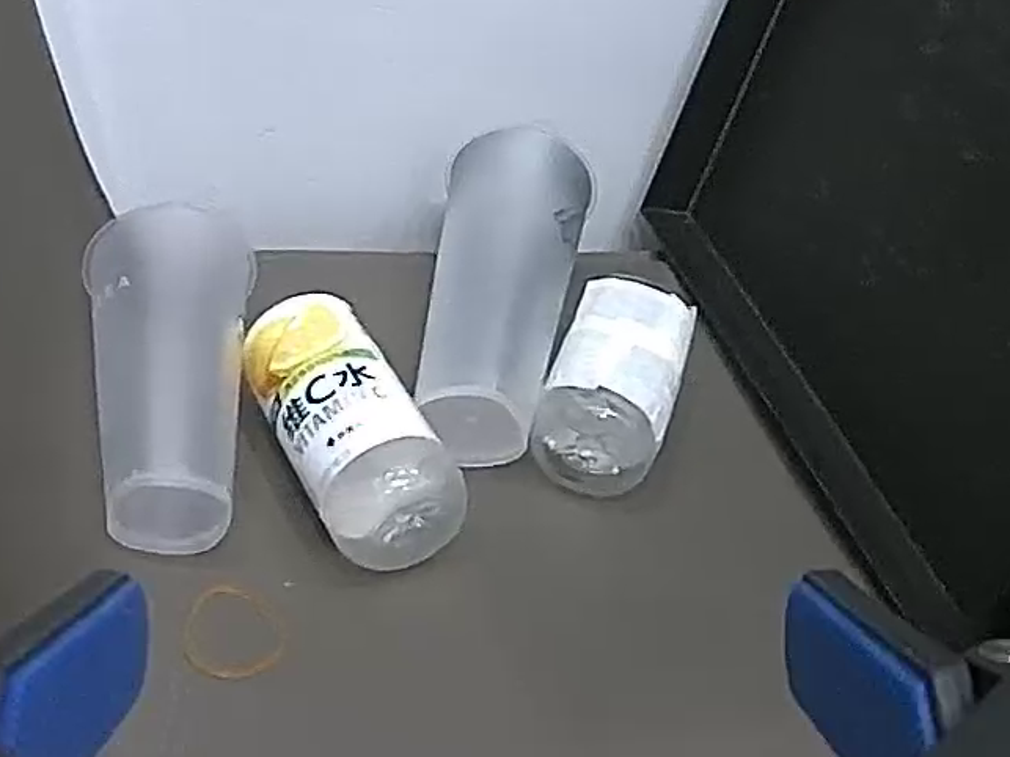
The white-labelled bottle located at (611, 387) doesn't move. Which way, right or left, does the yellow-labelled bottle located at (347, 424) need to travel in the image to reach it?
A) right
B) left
A
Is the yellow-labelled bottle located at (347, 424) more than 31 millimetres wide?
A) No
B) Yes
B
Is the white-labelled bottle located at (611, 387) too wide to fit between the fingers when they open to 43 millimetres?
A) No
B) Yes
B
